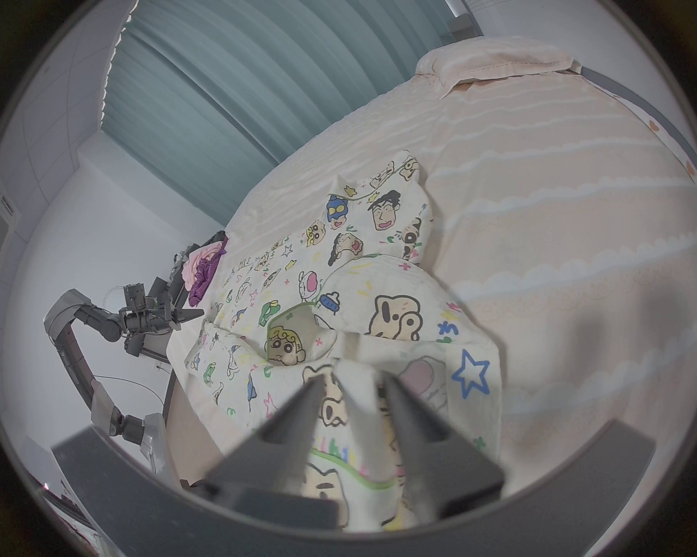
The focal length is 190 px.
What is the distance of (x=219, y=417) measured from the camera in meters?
0.22

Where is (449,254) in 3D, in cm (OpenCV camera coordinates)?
(8.5, -2.1, 14.6)

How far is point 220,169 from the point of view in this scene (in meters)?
1.56

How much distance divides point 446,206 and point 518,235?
78 millimetres

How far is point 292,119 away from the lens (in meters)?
1.15

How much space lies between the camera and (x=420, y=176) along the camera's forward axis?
21.6 centimetres

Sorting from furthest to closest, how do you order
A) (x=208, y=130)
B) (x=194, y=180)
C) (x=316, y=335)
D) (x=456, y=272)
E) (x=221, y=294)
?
(x=194, y=180) → (x=208, y=130) → (x=221, y=294) → (x=316, y=335) → (x=456, y=272)

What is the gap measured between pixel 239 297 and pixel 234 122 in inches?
68.88

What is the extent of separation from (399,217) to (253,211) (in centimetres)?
81.0

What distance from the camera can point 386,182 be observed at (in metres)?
0.25

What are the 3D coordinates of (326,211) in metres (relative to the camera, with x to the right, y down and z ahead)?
(-0.034, -0.103, 0.275)

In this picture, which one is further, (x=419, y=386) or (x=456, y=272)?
(x=456, y=272)

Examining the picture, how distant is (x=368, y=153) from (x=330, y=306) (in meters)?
0.35

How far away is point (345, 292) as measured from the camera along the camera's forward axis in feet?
0.49

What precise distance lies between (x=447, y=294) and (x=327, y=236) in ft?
0.63

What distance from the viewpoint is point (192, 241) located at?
83.62 inches

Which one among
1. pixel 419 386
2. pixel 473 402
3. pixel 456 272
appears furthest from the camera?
pixel 456 272

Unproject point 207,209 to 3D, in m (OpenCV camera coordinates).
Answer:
(-1.947, -0.963, 2.112)

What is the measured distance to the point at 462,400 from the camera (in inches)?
3.41

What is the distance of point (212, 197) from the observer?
1.93 metres

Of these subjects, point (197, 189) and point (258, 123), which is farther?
point (197, 189)

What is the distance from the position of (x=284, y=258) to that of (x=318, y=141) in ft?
2.71
